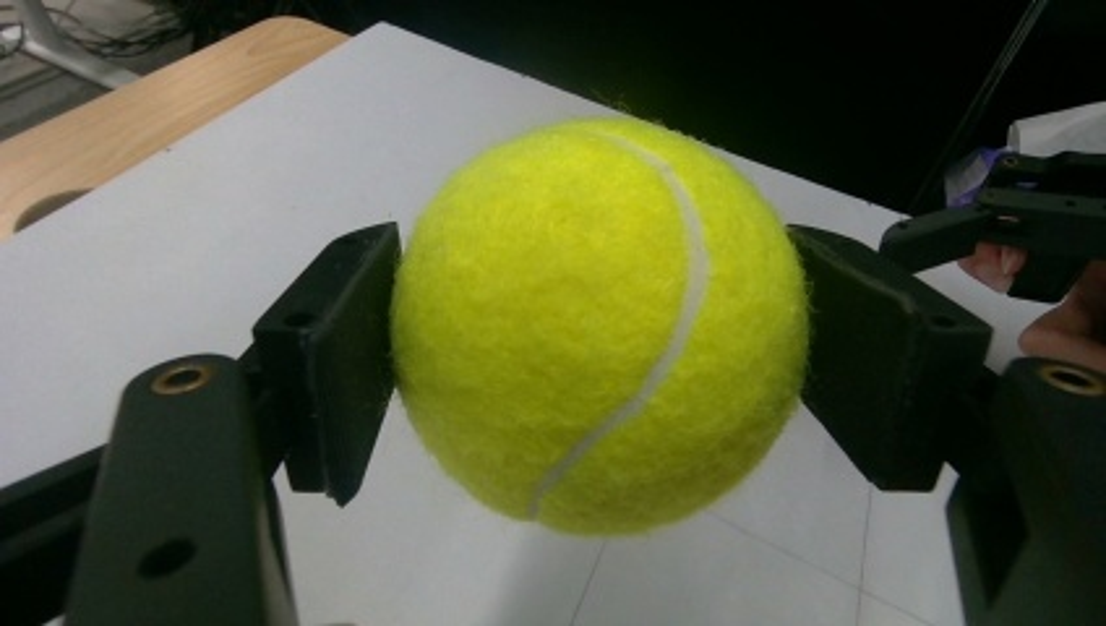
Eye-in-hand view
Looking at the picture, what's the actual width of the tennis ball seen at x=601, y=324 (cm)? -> About 6.5 centimeters.
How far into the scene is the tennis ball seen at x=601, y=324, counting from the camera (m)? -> About 0.074 meters.
